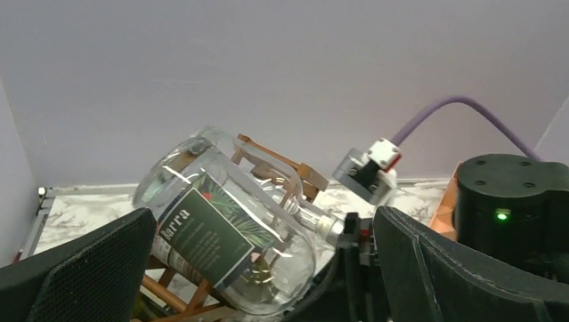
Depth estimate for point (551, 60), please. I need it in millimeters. 852 millimeters
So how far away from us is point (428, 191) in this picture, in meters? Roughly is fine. 0.94 meters
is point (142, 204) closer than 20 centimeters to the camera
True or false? False
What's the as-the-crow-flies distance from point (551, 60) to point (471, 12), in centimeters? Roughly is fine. 26 centimeters
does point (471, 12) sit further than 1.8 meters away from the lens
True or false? False
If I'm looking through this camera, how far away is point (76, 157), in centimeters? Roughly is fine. 76 centimeters
